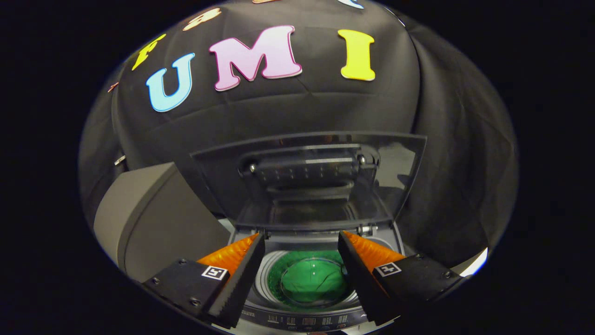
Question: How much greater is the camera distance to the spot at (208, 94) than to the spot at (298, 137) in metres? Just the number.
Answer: 0.299

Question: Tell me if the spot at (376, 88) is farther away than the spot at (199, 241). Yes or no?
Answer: Yes.

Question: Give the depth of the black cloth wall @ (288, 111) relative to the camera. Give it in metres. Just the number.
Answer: 0.560

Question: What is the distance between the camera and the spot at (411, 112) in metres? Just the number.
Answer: 0.541

